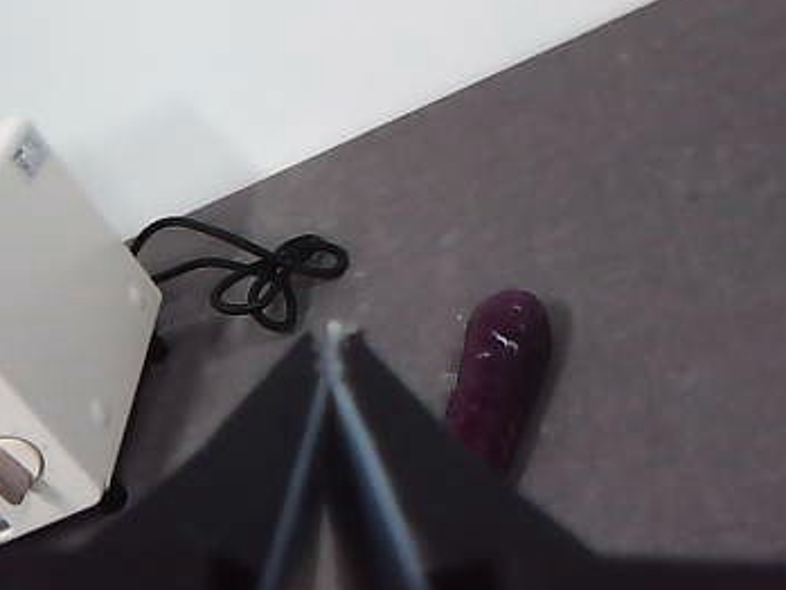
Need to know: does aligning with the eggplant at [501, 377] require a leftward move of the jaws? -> No.
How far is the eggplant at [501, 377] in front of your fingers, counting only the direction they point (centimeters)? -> 31.5
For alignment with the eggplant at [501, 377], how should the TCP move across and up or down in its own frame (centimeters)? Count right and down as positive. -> [8.2, 21.1]
